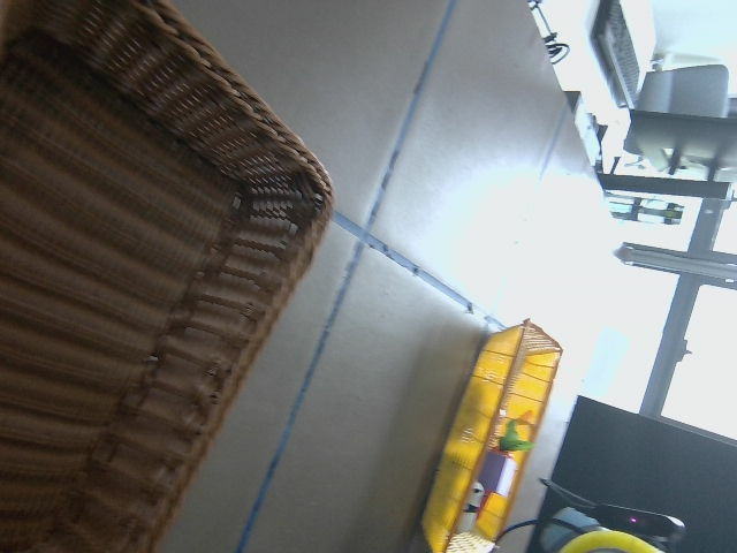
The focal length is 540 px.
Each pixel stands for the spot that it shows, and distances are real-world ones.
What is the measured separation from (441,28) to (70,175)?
50.3 cm

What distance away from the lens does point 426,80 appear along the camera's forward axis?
0.664 m

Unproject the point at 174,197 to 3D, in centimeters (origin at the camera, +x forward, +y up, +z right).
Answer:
(38.4, 5.9, -13.9)

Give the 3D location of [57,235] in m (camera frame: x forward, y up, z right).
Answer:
(0.319, 0.026, -0.186)

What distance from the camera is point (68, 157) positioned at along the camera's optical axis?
31.3cm

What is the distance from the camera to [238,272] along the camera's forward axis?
1.383ft

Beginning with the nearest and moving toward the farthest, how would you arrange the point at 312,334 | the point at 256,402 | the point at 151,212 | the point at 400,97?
the point at 151,212
the point at 256,402
the point at 312,334
the point at 400,97

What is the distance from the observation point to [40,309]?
12.75 inches

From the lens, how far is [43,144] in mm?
299

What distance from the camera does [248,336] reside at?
1.330 feet

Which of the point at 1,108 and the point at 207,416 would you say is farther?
the point at 207,416

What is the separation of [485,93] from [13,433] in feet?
2.361

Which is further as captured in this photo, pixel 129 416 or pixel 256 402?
pixel 256 402

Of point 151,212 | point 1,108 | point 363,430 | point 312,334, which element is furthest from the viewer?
point 363,430

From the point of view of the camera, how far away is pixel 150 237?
0.377 metres

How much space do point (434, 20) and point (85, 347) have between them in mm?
534

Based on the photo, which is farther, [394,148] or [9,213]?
[394,148]

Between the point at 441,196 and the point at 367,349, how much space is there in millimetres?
245

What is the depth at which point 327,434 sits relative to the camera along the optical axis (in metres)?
0.636

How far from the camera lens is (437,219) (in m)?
0.768

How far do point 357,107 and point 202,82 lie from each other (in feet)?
0.886

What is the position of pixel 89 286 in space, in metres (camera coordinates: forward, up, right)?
(0.348, -0.004, -0.182)

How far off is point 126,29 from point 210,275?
188 mm
